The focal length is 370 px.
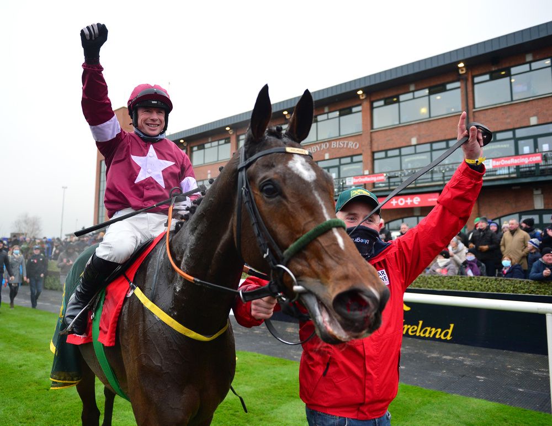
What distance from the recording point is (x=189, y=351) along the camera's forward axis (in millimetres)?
1869

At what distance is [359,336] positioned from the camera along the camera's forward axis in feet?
3.87

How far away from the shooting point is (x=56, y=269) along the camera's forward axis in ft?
54.0

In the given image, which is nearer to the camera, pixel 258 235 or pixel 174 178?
pixel 258 235

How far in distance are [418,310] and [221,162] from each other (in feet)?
82.1

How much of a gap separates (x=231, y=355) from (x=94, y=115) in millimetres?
1736

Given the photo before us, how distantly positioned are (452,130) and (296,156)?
69.2 feet

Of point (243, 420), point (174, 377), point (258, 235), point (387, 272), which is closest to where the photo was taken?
point (258, 235)

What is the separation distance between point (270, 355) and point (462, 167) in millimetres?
5006

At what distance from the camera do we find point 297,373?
5.32m

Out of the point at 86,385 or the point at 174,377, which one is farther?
the point at 86,385

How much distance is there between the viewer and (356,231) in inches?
87.5

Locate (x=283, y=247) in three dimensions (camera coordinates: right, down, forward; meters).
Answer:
(0.03, 0.13, 1.41)

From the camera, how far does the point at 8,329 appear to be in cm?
803

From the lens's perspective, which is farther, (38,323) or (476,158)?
(38,323)

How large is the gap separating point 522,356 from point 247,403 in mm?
4247

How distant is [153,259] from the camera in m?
2.24

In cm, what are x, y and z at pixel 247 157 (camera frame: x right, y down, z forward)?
(-13, -25, 165)

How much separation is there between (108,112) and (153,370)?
1640 mm

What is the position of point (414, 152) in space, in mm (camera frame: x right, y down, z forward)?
(7952, -3492, 21281)

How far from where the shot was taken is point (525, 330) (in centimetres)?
529

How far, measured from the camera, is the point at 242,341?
7238mm

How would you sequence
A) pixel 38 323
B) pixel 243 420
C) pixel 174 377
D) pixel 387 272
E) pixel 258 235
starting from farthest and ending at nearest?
1. pixel 38 323
2. pixel 243 420
3. pixel 387 272
4. pixel 174 377
5. pixel 258 235
